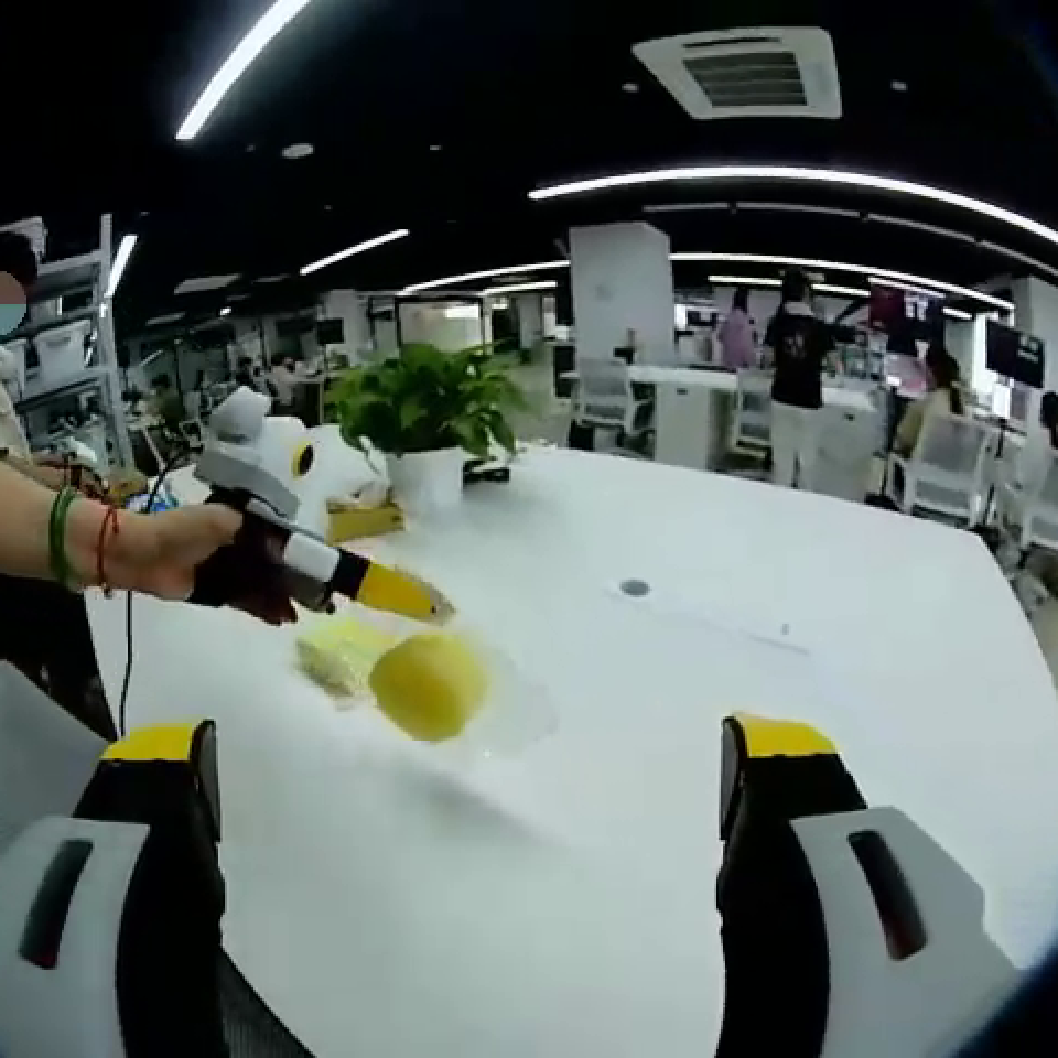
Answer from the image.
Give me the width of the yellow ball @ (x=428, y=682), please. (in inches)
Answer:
2.7
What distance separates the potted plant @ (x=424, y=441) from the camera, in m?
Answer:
0.817
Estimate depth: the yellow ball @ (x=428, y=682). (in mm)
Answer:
283
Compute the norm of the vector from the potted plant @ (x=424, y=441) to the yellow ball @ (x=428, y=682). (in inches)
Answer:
23.2
